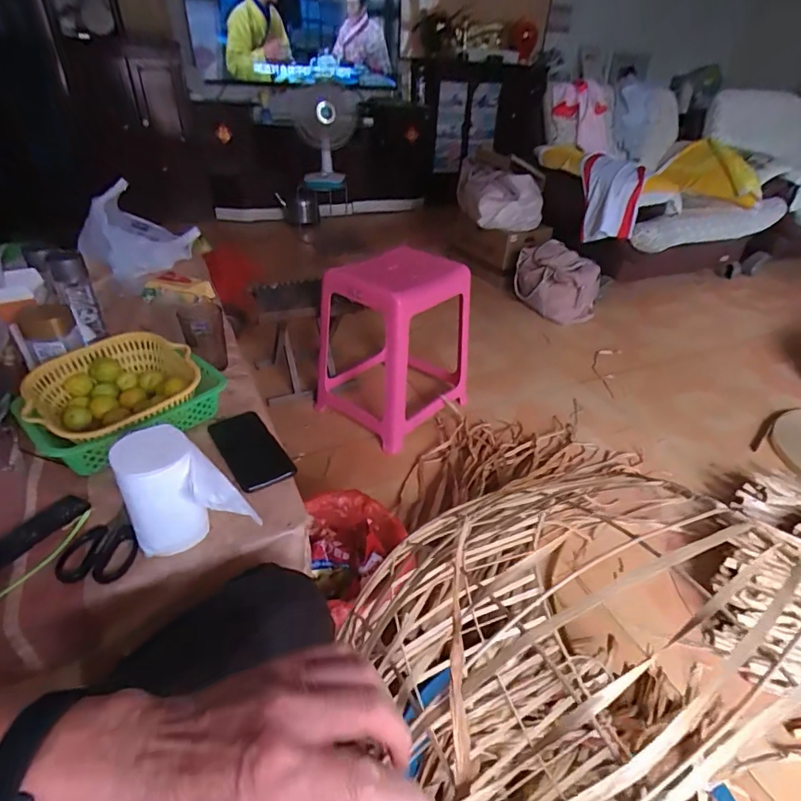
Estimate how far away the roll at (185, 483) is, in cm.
52.3
